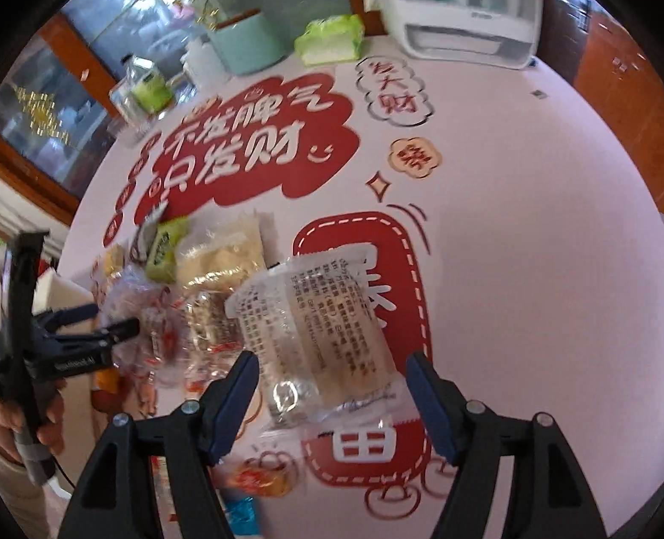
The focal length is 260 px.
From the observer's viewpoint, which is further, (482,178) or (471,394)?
(482,178)

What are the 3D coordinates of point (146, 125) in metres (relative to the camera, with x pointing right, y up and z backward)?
(-0.411, 0.332, -0.403)

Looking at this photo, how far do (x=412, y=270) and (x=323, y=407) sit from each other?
0.369 ft

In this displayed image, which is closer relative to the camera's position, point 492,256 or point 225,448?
point 225,448

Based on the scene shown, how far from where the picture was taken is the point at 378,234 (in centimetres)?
19.8

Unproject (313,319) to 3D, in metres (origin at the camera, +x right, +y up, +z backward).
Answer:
(-0.010, -0.027, -0.138)

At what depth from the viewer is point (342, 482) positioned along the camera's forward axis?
13.5 cm

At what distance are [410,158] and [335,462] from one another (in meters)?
0.258

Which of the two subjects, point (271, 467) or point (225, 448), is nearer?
point (225, 448)

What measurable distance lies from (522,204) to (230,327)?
261 mm

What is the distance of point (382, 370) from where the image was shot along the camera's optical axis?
128 mm

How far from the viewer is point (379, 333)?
5.52 inches

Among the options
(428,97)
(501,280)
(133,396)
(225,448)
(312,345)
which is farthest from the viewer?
(428,97)

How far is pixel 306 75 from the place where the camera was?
329 mm

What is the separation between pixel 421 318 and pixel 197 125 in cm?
43.4

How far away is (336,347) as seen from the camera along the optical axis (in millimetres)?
131

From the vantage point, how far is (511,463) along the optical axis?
0.112 m

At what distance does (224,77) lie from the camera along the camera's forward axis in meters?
0.389

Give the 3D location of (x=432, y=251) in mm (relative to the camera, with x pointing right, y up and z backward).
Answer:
(75, 14, -184)

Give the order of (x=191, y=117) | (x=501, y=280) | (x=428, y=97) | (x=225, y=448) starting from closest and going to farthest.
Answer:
(x=225, y=448)
(x=501, y=280)
(x=428, y=97)
(x=191, y=117)

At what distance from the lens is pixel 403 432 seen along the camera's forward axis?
0.465ft

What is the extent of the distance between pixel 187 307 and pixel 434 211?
206 mm

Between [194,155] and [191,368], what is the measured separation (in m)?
0.281
